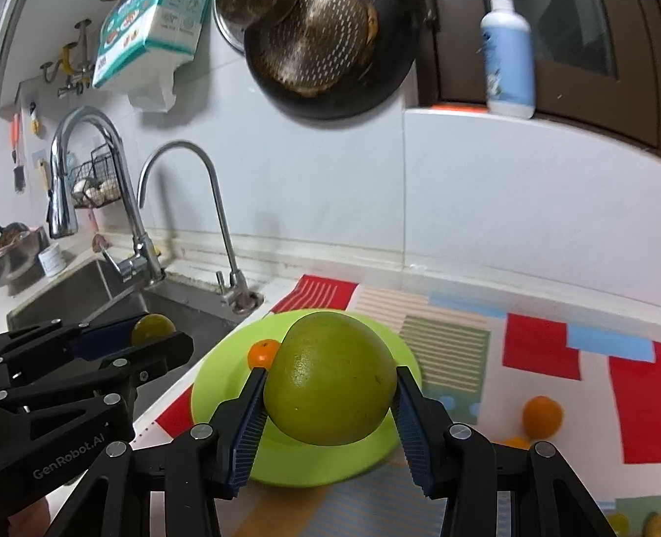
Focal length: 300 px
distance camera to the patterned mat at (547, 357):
0.264m
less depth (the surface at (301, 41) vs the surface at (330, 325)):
the surface at (330, 325)
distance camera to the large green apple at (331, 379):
0.084m
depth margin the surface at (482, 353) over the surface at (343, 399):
0.208m
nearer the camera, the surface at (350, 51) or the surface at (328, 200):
the surface at (350, 51)
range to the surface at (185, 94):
0.423m
